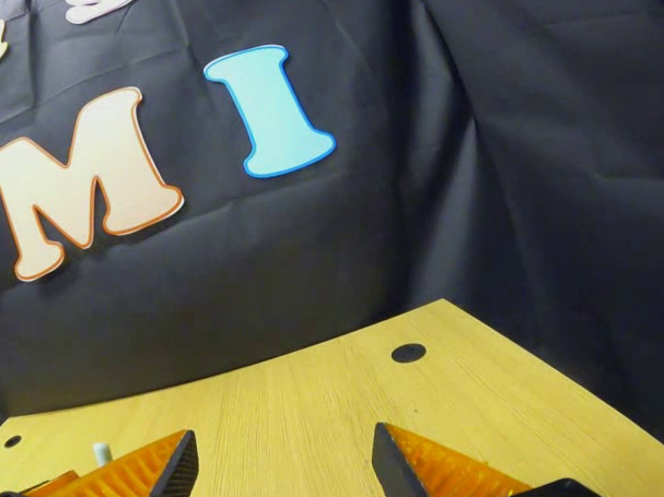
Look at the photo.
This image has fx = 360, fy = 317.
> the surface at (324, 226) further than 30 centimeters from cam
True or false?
True
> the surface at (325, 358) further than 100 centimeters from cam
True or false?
False
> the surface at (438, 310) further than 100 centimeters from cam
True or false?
False
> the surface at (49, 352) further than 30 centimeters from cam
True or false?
True
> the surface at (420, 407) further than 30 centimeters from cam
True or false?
True
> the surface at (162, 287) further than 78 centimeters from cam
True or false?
False
